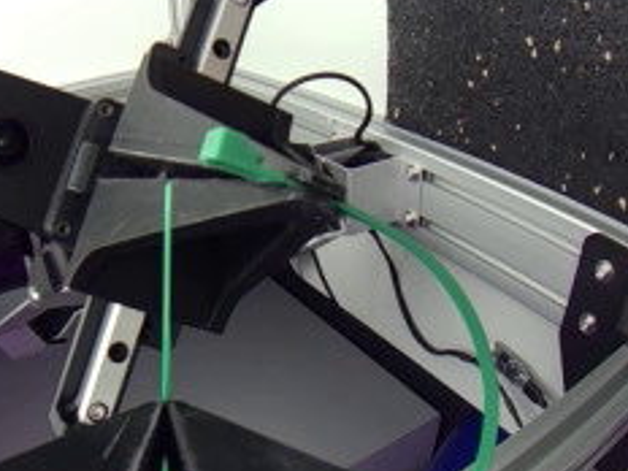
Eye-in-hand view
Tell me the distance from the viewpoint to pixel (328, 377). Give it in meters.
1.810
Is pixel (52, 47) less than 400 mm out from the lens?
No.
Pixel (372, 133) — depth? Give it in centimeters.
51.9
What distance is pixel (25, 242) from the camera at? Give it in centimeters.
23.4
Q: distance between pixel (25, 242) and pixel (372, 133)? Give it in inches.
13.5
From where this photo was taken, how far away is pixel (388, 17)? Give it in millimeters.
491
